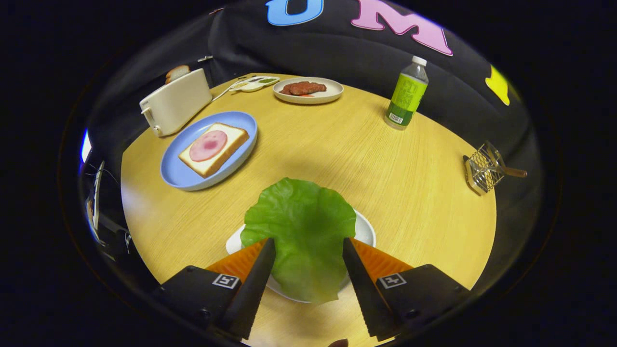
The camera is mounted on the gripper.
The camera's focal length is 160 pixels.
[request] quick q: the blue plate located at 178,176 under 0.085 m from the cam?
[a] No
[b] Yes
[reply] [a] No
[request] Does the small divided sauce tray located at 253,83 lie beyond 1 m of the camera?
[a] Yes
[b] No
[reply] [b] No
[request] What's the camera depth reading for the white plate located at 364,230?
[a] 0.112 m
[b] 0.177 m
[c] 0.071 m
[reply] [b] 0.177 m
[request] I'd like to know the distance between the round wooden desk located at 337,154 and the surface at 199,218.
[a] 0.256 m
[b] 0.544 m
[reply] [a] 0.256 m
